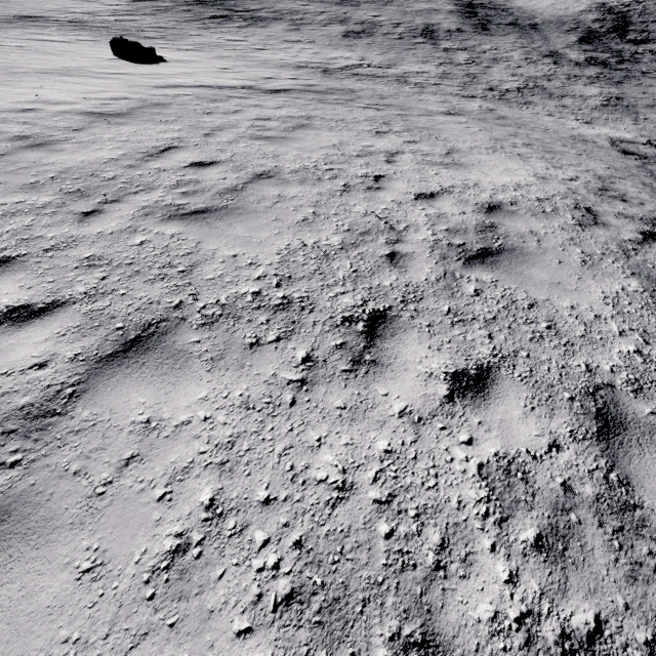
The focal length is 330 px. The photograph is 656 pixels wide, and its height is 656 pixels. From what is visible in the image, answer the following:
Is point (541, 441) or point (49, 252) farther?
point (49, 252)

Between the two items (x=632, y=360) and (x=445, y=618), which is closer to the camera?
(x=445, y=618)

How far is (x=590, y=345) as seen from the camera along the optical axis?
3.49 metres

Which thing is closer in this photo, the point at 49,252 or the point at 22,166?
the point at 49,252

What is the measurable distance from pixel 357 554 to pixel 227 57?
24714 mm

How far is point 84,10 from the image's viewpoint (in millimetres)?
26453

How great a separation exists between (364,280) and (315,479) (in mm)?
2382

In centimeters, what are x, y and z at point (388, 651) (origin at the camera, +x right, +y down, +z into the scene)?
(30, 161, 163)

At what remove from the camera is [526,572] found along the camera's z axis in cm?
194

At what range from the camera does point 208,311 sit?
3.27m

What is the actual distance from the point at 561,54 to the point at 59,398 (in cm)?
4511

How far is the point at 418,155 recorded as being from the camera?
804 centimetres

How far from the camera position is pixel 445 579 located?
1870mm

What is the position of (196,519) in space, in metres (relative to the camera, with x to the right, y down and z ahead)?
(-0.79, 1.14, 1.96)

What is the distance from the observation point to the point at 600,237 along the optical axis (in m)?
5.44

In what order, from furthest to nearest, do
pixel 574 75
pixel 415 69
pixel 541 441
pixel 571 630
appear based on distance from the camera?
pixel 574 75, pixel 415 69, pixel 541 441, pixel 571 630

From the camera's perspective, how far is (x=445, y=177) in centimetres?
683

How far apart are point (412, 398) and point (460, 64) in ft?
106

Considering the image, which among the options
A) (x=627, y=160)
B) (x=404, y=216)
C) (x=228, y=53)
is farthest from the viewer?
(x=228, y=53)

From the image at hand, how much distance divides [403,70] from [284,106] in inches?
648

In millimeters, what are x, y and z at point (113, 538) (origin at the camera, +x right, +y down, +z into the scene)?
(-1209, 1186, 1847)

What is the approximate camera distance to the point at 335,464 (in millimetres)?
2283

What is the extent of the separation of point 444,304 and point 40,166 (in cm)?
666
